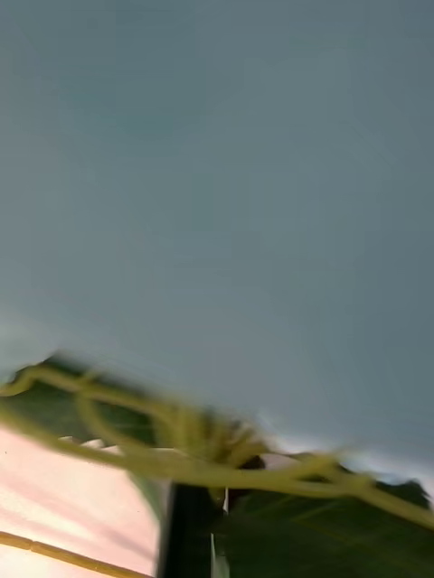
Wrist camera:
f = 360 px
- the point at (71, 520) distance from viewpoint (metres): 0.145
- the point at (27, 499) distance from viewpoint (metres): 0.150
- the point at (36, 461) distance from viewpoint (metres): 0.144
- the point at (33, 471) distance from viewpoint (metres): 0.145
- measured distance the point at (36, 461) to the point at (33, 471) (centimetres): 0.6
